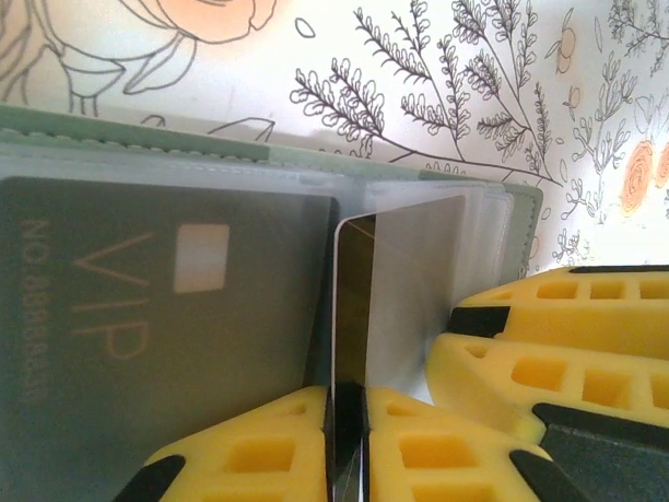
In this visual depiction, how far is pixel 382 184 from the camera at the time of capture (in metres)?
0.091

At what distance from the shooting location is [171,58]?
67 mm

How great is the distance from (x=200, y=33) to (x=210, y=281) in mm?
40

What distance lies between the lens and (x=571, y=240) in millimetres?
177

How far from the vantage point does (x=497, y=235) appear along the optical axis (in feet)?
0.430

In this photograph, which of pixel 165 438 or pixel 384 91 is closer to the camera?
pixel 165 438

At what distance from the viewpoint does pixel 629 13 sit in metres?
0.158

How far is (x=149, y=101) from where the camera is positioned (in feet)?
0.218

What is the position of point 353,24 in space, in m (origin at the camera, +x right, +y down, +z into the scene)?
(0.004, -0.046, 0.086)

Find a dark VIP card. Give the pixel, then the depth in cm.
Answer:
(127, 315), 6.3 cm

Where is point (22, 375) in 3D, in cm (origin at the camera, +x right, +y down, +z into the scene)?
(-4.1, 1.6, 5.6)

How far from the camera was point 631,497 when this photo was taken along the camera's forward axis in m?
0.069

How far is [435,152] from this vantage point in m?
0.111

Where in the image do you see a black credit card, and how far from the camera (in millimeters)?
(354, 306), 88 millimeters

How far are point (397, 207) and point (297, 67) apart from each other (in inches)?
1.38

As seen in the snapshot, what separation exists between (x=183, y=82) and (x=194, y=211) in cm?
2.2

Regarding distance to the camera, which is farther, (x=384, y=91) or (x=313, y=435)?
(x=384, y=91)

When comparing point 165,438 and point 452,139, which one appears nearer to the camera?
point 165,438

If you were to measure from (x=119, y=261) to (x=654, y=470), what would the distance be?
0.284ft
